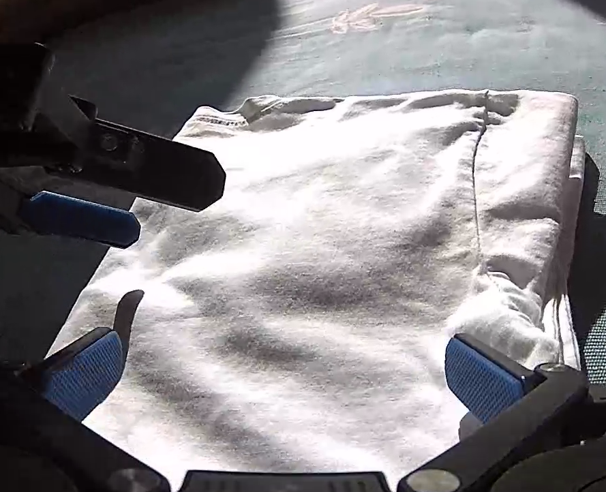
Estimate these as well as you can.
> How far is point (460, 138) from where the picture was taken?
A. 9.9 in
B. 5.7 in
A. 9.9 in
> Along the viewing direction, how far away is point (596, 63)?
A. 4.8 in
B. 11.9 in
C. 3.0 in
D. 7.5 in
B. 11.9 in
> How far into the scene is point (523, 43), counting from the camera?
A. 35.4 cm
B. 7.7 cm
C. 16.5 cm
A. 35.4 cm
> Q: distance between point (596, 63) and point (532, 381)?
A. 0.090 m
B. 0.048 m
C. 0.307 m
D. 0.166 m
C. 0.307 m
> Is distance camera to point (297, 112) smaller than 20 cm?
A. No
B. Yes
A. No
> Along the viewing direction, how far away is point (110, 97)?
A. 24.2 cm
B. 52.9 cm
B. 52.9 cm
